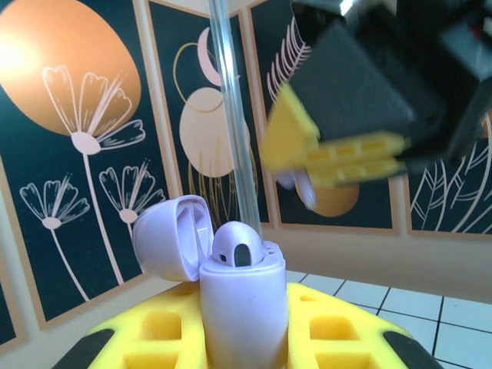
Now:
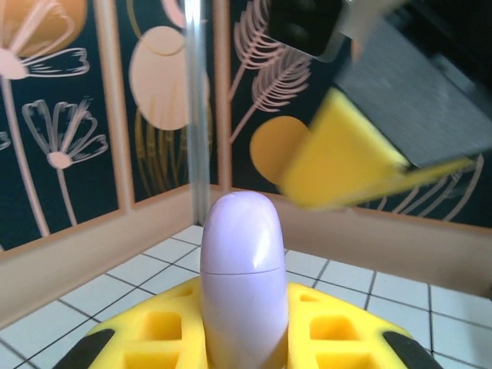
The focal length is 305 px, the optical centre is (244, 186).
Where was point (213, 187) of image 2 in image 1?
[264, 225]
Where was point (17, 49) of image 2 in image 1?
[92, 130]
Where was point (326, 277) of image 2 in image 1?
[388, 305]
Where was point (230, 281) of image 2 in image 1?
moved
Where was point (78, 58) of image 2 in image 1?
[138, 128]
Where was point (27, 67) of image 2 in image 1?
[99, 143]
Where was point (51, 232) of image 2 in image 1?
[124, 280]
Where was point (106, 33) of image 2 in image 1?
[157, 103]
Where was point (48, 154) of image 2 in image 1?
[120, 212]
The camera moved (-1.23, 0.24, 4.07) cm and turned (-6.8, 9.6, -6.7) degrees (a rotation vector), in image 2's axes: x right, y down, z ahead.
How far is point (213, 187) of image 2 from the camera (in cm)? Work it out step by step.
Same point in image 1: (264, 225)
Lens distortion: small
Corrected for the turn = (264, 225) rotated by (6.8, -9.6, 6.7) degrees = (210, 188)
Shift in x = 210 − 213 = -3 px, too small to triangulate
Estimated depth ≈ 91.3 cm
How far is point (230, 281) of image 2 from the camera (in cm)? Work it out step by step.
Same point in image 1: it moved, so can't triangulate
Estimated depth ≈ 6.2 cm
